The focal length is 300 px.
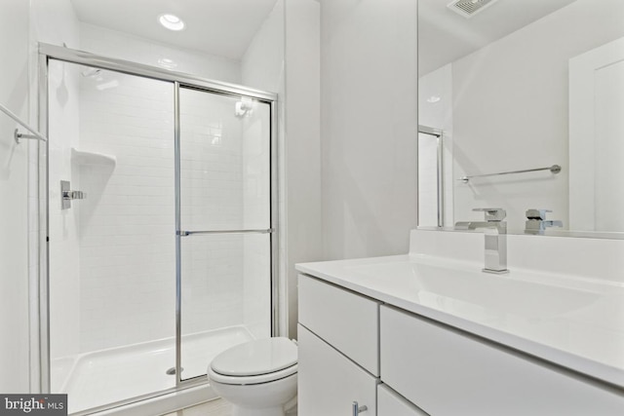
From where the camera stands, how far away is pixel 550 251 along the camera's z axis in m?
0.76

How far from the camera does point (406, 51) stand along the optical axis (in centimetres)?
124

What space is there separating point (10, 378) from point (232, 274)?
115 centimetres

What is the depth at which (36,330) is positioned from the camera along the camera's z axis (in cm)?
130

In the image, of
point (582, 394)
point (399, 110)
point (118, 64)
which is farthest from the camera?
point (118, 64)

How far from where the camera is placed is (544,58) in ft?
2.67

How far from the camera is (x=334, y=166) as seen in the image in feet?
5.55

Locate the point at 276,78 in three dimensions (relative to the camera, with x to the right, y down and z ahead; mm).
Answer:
(-228, -830, 1916)

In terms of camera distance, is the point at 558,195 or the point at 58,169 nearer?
the point at 558,195

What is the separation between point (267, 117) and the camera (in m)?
1.93

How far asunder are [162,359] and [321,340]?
5.64ft

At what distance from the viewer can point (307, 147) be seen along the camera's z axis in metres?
1.80

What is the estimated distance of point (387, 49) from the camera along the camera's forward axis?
133 centimetres

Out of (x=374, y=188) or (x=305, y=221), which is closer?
(x=374, y=188)

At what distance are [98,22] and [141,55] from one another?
30 cm

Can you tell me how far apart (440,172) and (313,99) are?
1007 mm

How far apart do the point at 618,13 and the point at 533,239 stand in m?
0.55

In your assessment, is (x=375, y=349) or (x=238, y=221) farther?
(x=238, y=221)

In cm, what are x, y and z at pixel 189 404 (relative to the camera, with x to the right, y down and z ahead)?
(-64, 103, 157)

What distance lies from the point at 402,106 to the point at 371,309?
36.4 inches

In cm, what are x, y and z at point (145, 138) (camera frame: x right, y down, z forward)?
(-127, -53, 229)

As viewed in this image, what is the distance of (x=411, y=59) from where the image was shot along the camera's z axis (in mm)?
1217

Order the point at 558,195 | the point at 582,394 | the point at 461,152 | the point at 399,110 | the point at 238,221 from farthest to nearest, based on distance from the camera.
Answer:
the point at 238,221, the point at 399,110, the point at 461,152, the point at 558,195, the point at 582,394
